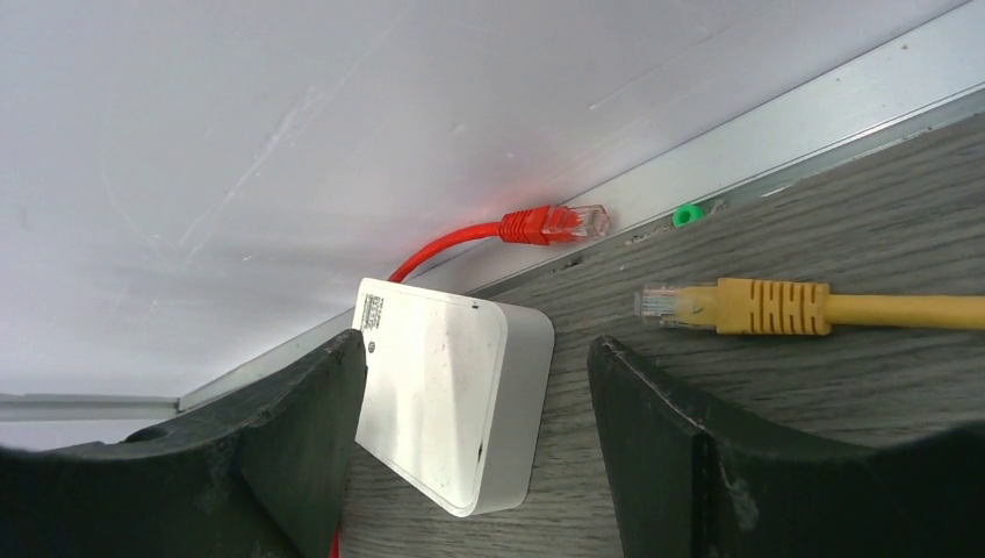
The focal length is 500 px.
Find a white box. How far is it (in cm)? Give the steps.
Location: (460, 349)
Edges: (424, 493), (460, 295)
Size in pixels = √((460 − 424)² + (493 − 295)²) = 201 px
Actual size ≈ 6.9 cm
Distance from the camera = focal length × actual size / size in pixels = 500 × 6.9 / 201 = 17.2 cm
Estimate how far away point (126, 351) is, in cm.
39.2
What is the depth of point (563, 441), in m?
0.158
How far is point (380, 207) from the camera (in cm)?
18.9
